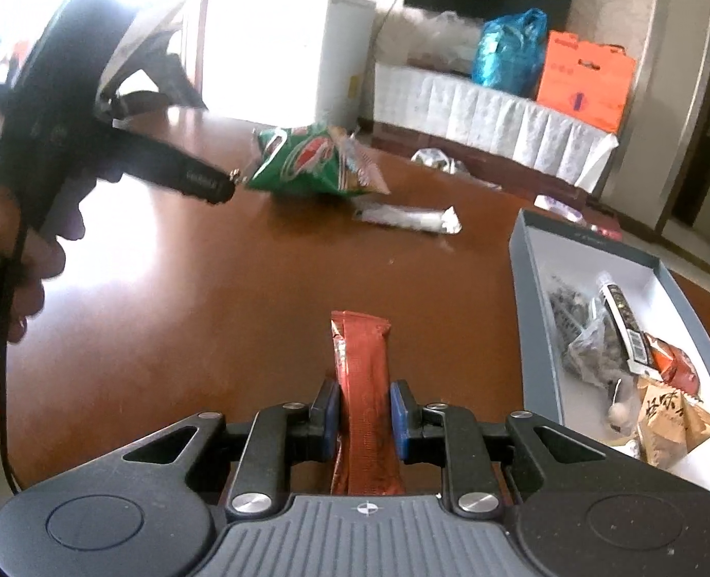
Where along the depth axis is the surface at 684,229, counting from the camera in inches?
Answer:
Approximately 93.9 inches.
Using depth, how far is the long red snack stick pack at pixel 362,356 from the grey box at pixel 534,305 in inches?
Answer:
About 6.6 inches apart.
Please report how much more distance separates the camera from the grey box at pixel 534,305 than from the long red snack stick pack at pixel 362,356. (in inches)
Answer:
4.5 inches farther.
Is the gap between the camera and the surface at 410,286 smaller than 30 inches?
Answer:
yes
